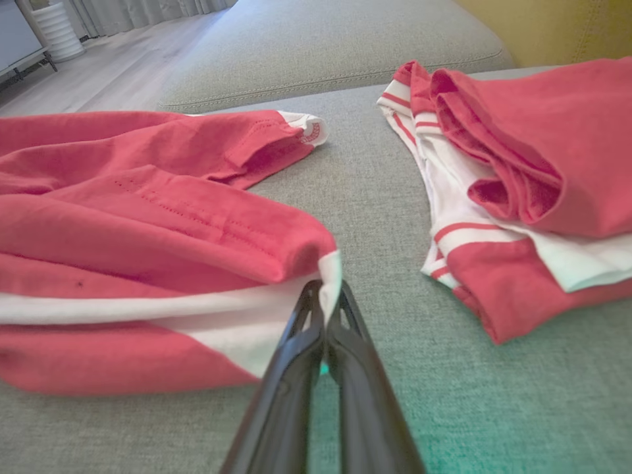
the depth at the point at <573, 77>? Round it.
It's about 0.18 meters away.
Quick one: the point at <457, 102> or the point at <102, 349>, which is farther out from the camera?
The point at <457, 102>, I'd say.
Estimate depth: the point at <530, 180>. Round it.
Roughly 0.13 meters.
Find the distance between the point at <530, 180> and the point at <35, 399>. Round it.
About 0.21 meters.
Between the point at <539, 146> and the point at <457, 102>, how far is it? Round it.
0.06 meters or so.
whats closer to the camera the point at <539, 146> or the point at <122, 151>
Should be the point at <539, 146>.
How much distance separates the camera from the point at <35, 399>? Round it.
Roughly 0.12 meters.
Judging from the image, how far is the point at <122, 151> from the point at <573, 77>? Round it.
roughly 0.26 meters
